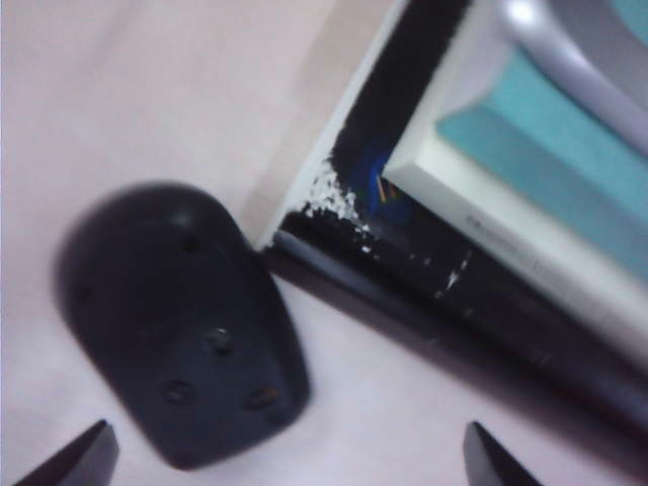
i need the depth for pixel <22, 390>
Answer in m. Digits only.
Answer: 0.153
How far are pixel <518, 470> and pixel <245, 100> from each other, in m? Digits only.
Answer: 0.158
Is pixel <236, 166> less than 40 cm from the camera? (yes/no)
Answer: Yes
